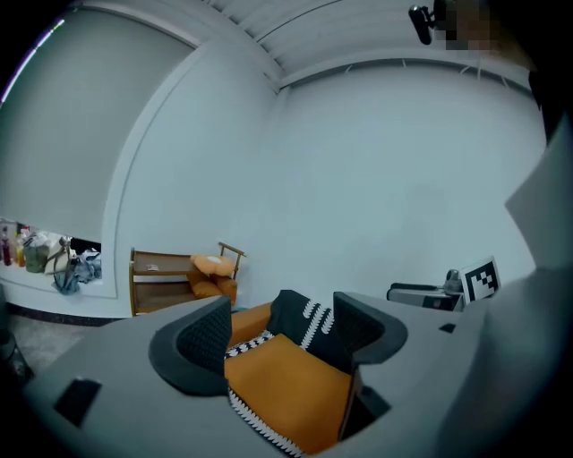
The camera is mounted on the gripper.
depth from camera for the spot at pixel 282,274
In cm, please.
About 89.3 cm
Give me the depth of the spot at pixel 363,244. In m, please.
About 0.636 m
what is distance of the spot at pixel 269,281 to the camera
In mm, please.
About 947 mm
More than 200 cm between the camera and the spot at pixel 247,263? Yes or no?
No
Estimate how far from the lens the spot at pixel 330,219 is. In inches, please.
About 30.1 in
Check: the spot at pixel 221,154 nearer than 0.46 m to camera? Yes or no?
No
